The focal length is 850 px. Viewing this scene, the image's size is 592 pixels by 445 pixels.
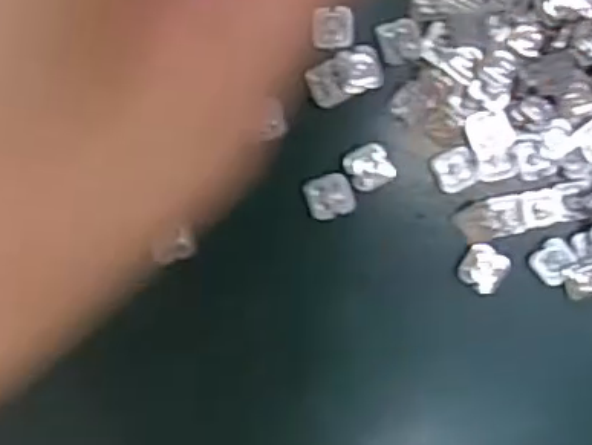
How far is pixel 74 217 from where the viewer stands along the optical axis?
97mm

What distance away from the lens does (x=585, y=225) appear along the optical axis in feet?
0.70

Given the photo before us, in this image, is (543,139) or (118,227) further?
(543,139)

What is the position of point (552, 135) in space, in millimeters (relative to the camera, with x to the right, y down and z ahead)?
(65, -22, 212)

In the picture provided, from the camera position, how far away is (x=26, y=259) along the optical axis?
9.7 centimetres

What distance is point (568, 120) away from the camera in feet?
0.69

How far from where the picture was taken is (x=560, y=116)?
210 millimetres

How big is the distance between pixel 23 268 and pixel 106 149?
0.02 meters

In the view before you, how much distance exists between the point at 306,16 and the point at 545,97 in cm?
11.4

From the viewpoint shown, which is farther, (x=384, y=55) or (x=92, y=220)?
(x=384, y=55)

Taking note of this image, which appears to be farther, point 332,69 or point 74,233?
point 332,69

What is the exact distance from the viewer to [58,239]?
98 millimetres

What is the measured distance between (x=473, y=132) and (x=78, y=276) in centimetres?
13.2

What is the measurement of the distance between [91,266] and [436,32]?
130 millimetres

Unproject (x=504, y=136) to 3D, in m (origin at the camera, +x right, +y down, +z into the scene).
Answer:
(0.052, -0.021, 0.212)

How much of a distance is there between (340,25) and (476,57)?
34 millimetres

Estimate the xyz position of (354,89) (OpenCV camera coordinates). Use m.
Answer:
(0.014, -0.033, 0.208)

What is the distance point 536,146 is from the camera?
0.699ft

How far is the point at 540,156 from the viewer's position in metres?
0.21

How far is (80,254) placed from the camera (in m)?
0.10

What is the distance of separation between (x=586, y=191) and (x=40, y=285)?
0.15 meters
